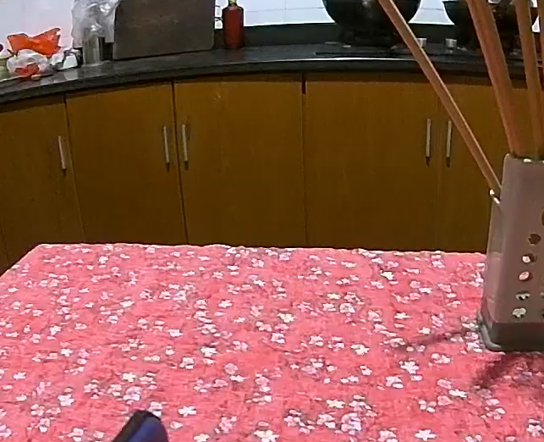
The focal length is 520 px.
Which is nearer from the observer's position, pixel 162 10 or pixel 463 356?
pixel 463 356

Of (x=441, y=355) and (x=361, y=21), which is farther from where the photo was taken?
(x=361, y=21)

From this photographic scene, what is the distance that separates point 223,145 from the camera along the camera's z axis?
59.71 inches

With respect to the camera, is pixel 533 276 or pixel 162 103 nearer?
pixel 533 276

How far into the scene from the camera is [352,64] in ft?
4.534

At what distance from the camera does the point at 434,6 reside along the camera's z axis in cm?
178.7

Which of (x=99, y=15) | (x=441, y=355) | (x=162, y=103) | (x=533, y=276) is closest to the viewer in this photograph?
(x=533, y=276)

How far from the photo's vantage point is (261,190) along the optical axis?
1551 millimetres

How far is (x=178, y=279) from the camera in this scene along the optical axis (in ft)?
1.569

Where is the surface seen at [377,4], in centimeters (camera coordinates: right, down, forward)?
(29.5, -66.7, 147.5)

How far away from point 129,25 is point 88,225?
820 mm

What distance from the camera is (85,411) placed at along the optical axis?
31.1 centimetres

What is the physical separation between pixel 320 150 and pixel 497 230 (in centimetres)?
117.2

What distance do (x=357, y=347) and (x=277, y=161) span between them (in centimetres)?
118.1

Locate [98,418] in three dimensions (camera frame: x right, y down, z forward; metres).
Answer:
(-0.116, 0.121, 0.305)

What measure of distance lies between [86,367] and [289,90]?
1.188 m

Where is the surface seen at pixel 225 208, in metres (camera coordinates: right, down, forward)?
(-0.143, -0.038, 1.588)

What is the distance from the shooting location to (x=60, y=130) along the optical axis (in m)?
1.576

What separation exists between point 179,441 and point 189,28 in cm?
186.7

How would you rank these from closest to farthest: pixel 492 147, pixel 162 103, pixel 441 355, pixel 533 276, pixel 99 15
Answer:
pixel 533 276
pixel 441 355
pixel 492 147
pixel 162 103
pixel 99 15

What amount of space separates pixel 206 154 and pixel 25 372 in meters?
1.219

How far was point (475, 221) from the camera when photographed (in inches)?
58.29

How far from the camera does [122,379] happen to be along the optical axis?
34.2 centimetres
